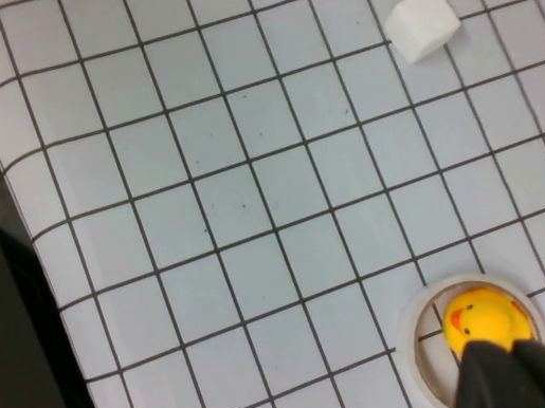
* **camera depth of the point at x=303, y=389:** 39.5 centimeters
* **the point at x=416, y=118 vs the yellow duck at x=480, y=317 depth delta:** 6.3 centimeters
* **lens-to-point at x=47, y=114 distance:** 40.5 centimeters
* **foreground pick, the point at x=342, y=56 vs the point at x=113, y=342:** The point at x=113, y=342
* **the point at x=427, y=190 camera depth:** 43.4 centimeters
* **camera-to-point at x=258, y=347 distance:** 39.6 centimeters
